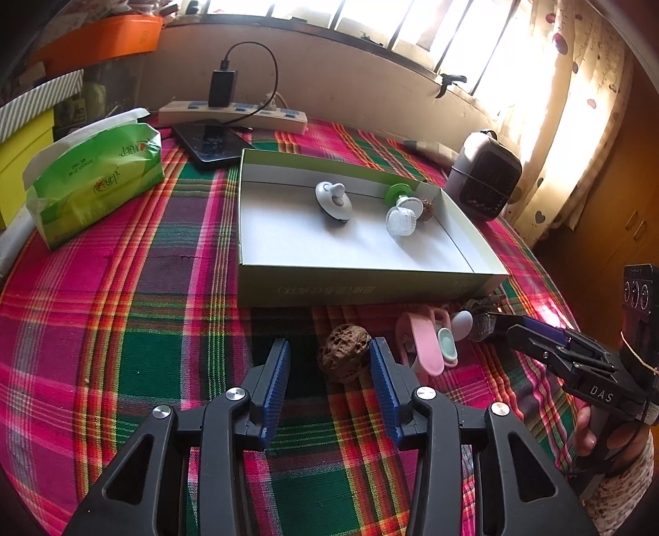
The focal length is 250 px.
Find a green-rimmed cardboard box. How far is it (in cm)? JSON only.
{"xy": [298, 255], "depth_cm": 18.1}
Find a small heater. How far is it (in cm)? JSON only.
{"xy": [484, 177], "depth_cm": 30.4}
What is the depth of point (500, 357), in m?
0.181
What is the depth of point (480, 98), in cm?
49.1
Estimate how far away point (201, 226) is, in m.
0.173
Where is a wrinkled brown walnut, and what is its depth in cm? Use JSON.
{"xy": [344, 360], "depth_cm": 11.5}
